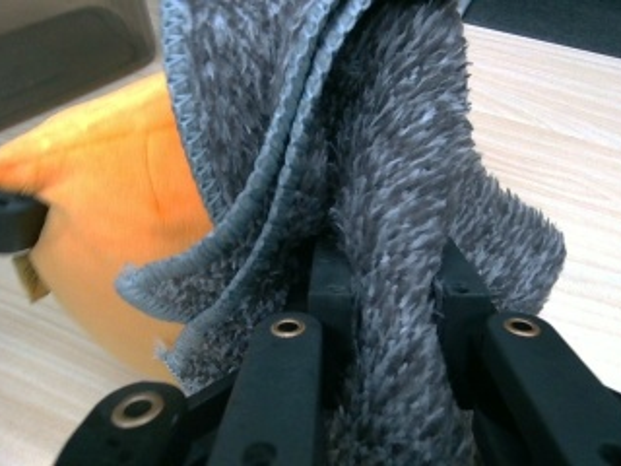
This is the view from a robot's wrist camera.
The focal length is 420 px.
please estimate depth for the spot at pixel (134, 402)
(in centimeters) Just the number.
6
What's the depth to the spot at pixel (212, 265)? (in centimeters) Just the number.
9
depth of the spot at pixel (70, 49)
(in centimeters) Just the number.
32
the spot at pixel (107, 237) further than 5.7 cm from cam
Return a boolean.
true
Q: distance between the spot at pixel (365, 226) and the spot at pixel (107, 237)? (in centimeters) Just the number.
8
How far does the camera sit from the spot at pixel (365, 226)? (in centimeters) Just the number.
8
